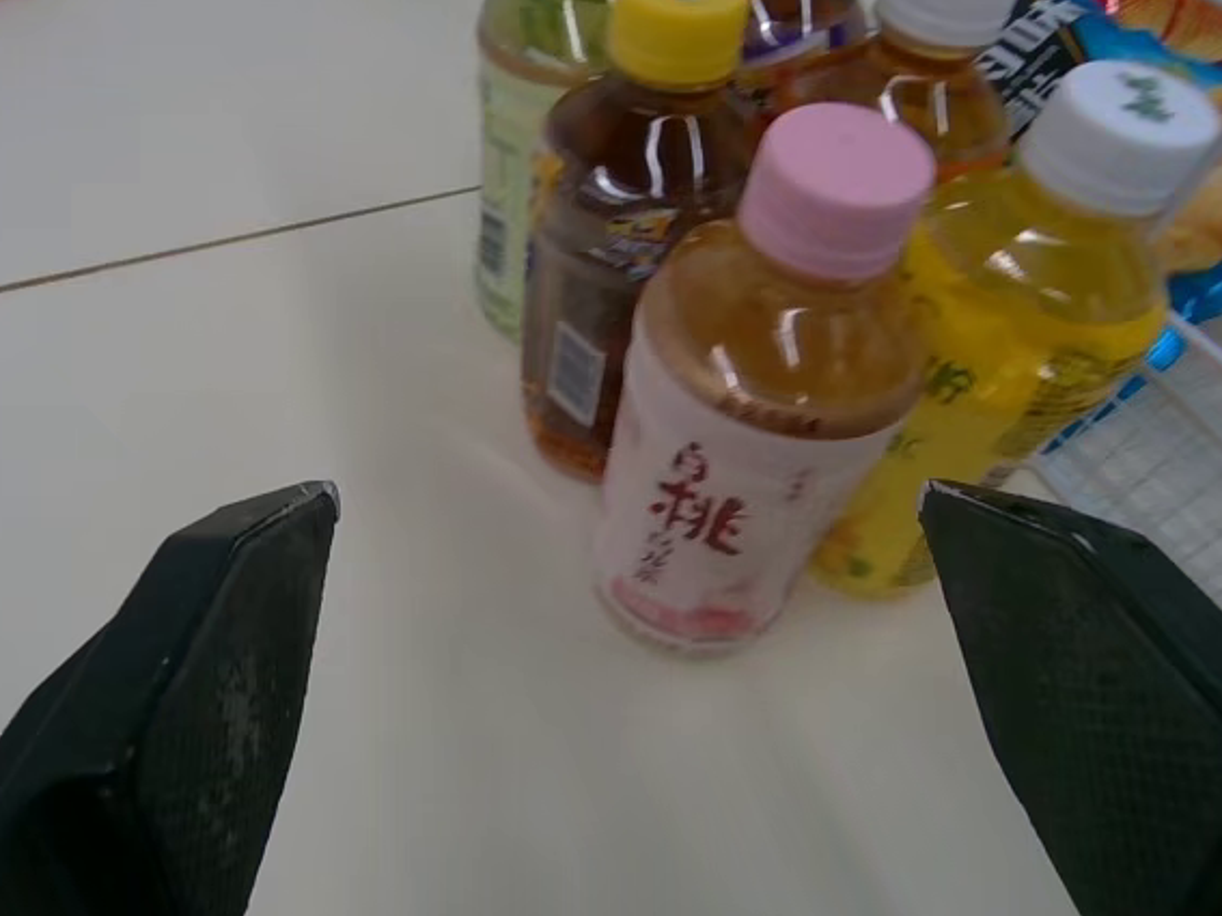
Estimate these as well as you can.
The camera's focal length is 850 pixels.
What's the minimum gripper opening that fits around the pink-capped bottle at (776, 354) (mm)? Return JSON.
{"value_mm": 60}
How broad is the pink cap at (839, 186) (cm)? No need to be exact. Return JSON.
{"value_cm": 3}
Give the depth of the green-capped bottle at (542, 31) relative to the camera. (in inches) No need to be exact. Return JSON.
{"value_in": 9}
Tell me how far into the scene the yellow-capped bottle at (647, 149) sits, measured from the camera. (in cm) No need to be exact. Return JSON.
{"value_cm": 20}
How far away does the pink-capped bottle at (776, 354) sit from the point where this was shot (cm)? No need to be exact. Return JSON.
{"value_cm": 16}
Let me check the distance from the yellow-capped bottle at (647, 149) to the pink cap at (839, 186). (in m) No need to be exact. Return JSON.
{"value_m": 0.06}
